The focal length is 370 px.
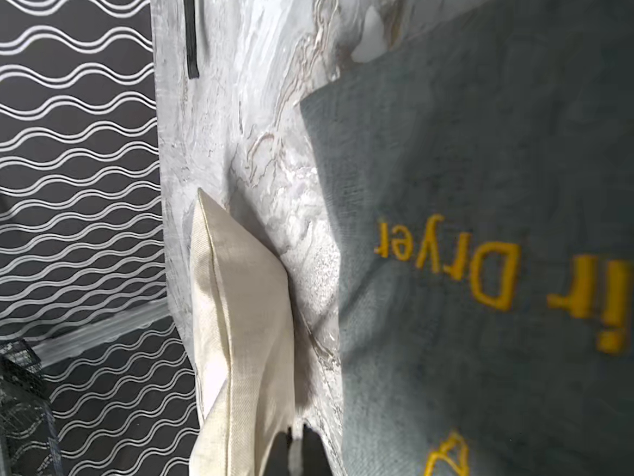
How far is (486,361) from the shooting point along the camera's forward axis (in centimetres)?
7.7

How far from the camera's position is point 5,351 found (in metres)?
0.70

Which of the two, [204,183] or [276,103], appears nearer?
[276,103]

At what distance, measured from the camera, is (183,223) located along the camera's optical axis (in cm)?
52.9

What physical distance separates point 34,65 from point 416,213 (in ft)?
1.68

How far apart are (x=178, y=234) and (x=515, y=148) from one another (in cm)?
56.8

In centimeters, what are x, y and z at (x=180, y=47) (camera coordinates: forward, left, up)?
(35.0, 13.2, 17.0)

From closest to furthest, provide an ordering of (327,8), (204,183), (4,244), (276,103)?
(327,8), (276,103), (204,183), (4,244)

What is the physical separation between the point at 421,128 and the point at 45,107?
53.7 cm

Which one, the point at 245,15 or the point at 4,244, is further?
the point at 4,244

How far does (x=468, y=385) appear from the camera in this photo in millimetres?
80

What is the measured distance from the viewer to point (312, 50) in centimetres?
19.2

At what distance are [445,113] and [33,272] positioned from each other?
0.80 m

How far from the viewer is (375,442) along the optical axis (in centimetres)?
11.4

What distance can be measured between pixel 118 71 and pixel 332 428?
47.0 centimetres

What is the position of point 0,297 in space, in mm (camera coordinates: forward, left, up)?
(654, 589, -104)

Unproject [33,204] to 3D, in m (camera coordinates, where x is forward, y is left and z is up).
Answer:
(0.551, 0.439, 0.048)

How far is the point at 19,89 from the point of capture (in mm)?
427

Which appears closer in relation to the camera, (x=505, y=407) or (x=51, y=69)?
(x=505, y=407)

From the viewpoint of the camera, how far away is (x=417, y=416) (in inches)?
3.72

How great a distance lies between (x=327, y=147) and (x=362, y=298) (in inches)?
2.10

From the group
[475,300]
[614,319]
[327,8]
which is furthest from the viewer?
[327,8]

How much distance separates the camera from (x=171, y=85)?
40.0 cm
